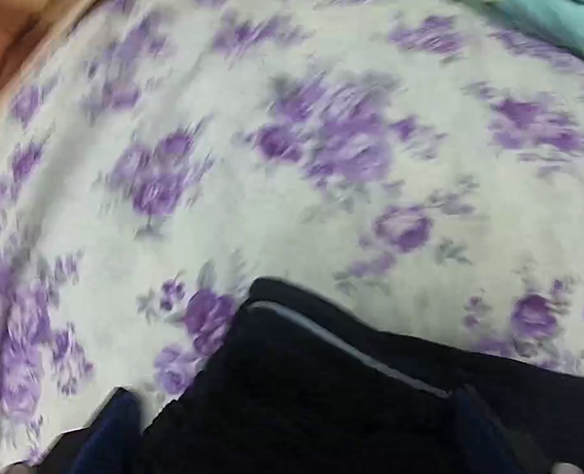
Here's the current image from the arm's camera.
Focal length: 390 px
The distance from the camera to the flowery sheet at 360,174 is 14 cm.
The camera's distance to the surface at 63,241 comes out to 14 cm.
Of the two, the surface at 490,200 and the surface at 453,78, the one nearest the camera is the surface at 490,200.
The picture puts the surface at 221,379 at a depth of 11 cm.
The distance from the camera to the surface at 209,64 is 18 cm.
